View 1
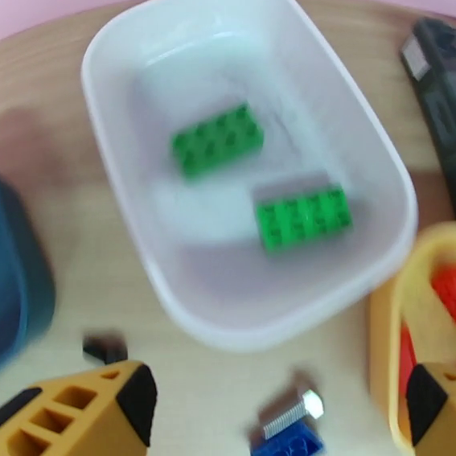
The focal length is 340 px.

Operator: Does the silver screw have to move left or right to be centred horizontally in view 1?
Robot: left
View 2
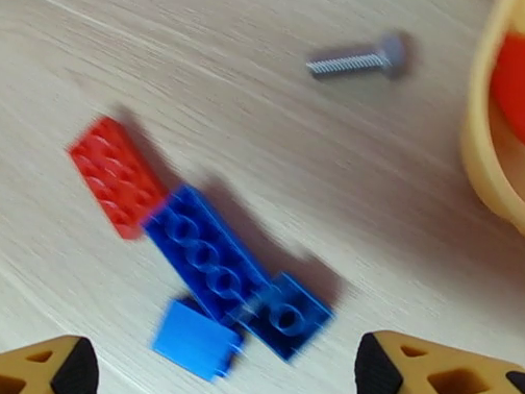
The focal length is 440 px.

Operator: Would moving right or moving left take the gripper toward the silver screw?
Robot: right
